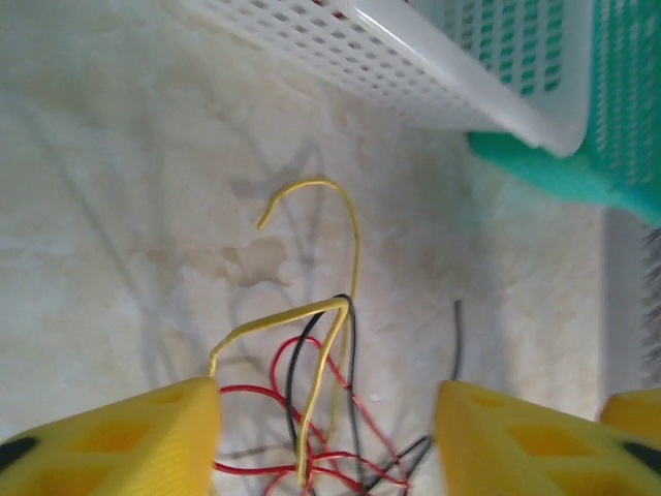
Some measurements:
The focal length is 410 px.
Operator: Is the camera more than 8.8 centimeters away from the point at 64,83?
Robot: Yes
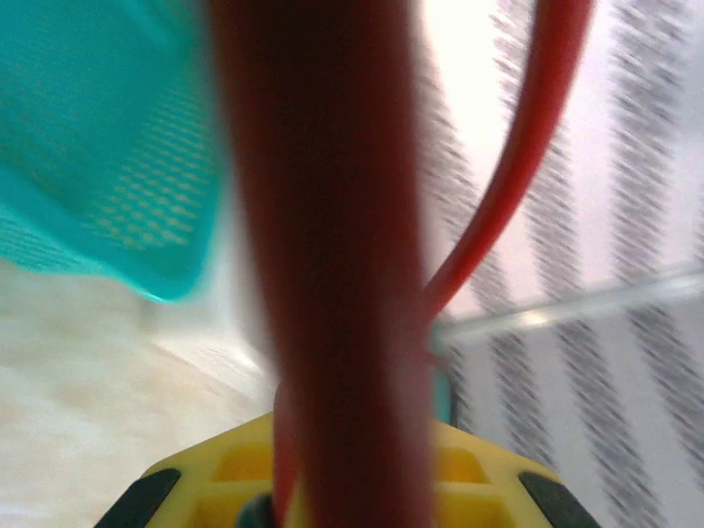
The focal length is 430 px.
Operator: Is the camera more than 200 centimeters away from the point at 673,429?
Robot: No
